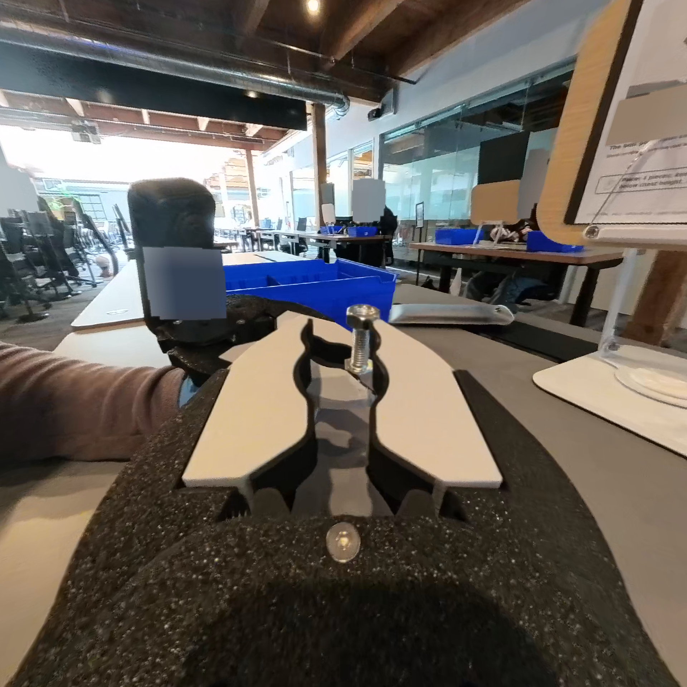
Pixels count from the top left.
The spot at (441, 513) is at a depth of six centimetres.
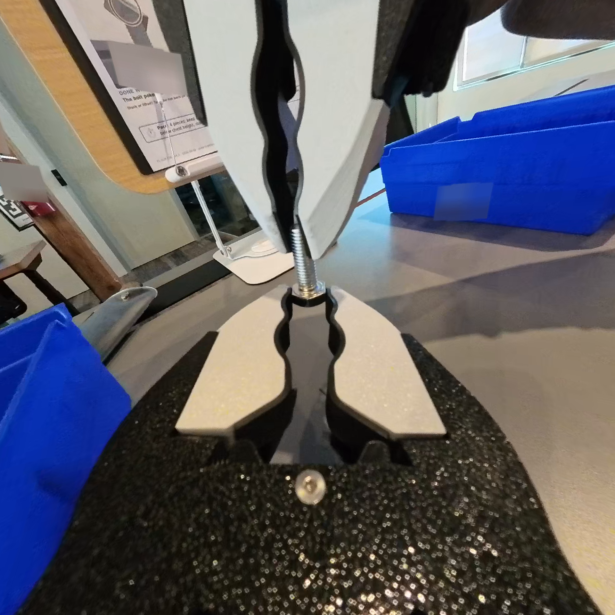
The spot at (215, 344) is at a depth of nine centimetres.
